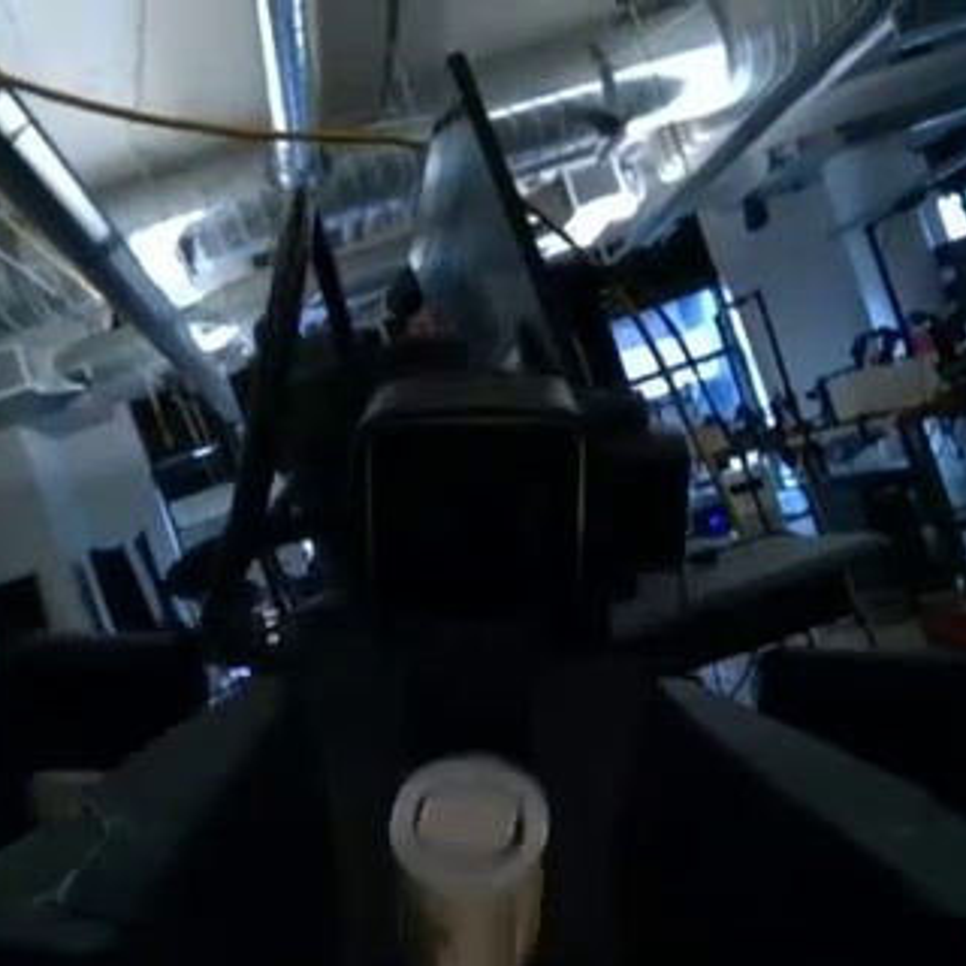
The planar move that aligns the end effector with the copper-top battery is 0.1 centimeters to the left and 0.9 centimeters down.
